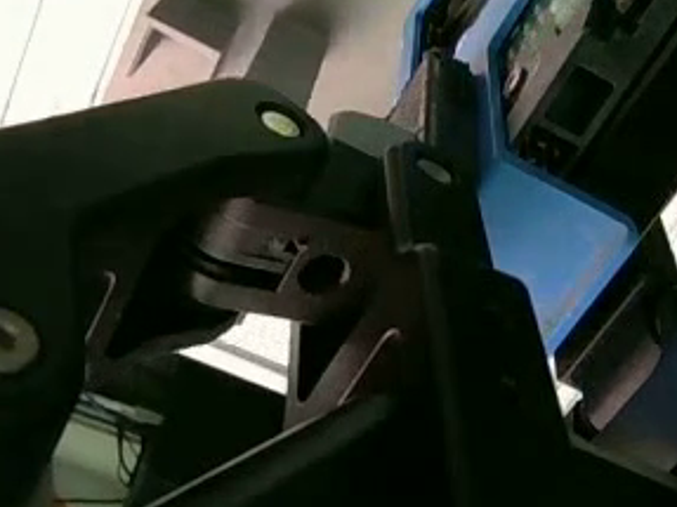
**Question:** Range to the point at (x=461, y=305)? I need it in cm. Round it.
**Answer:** The depth is 9 centimetres.

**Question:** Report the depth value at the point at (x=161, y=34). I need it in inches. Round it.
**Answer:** 19 inches from the camera.

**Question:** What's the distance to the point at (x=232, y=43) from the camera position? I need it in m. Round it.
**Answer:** The camera is 0.48 metres from the point at (x=232, y=43).

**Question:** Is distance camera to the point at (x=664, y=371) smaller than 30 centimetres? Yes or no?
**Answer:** yes

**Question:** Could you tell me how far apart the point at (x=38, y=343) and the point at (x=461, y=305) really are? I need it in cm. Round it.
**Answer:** It comes to 4 centimetres.

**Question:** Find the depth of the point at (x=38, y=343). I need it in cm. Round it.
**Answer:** The point at (x=38, y=343) sits about 7 centimetres away.

